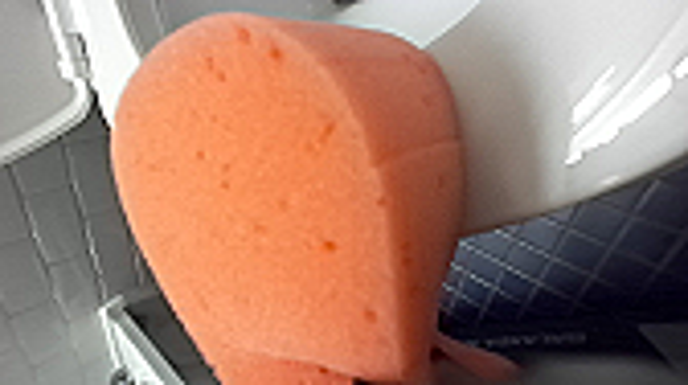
(1) So which is further, the point at (55, 153) or the point at (120, 301)?
Solution: point at (120, 301)
(2) Which is closer to the camera if you compare the point at (120, 309) and the point at (38, 276)?
Solution: point at (38, 276)
(3) how far is the point at (63, 358) from the point at (55, 153) in real life
(in mm) Digits only.
Solution: 478
(4) Next, the distance between the point at (120, 309) and the point at (120, 301). (in mm) Digits only.
Solution: 21
(5) Estimate the camera's range to the point at (63, 358). (in mm) Digits only.
Solution: 791
(6) Camera-to-point at (30, 296) range in mm? Digits only.
Solution: 694
